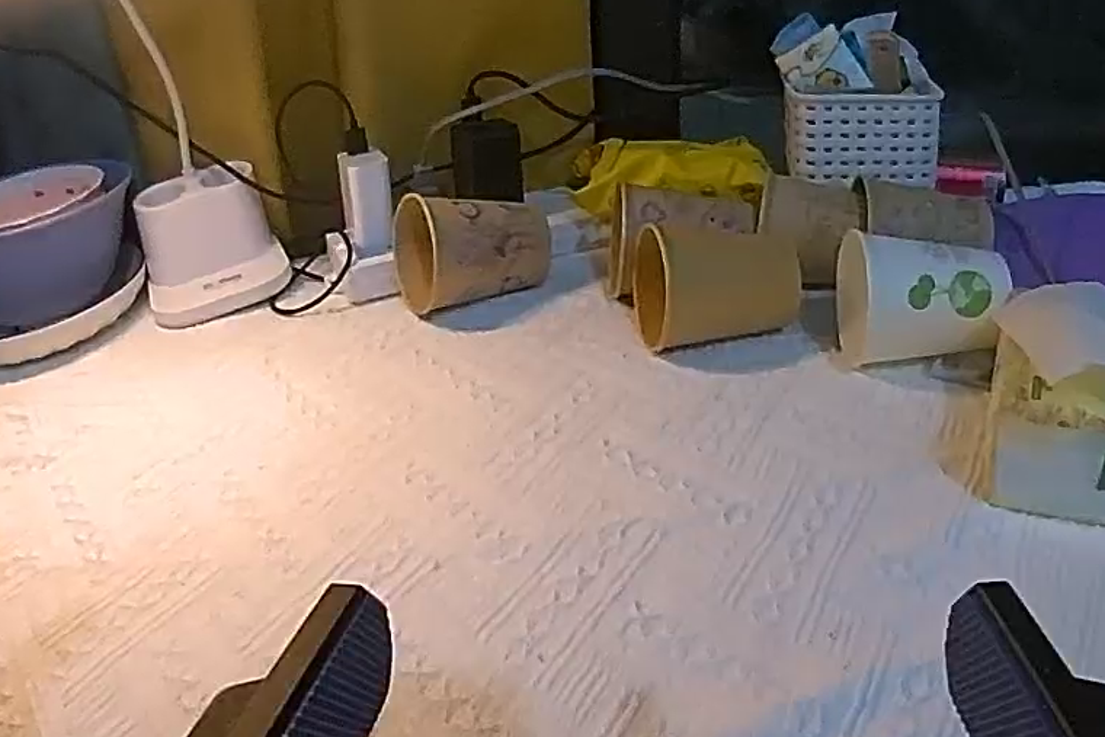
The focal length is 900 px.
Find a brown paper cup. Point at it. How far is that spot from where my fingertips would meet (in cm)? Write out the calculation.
Where the fingertips would meet: pixel (681, 600), depth: about 12.9 cm
Brown paper cup: pixel (458, 250), depth: about 50.5 cm
Forward = object depth - fingertip depth = 50.5 - 12.9 = 37.6 cm
Right of the fingertips: about -12.5 cm
Down from the fingertips: about -9.6 cm
Straight-line distance = sqrt(forward^2 + right^2 + down^2) = sqrt(37.6^2 + (-12.5)^2 + (-9.6)^2) = 40.8 cm
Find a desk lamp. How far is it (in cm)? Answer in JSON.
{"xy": [208, 244], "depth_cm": 55.0}
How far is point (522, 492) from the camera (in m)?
0.383
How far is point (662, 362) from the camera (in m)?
0.480
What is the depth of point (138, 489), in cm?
36.9
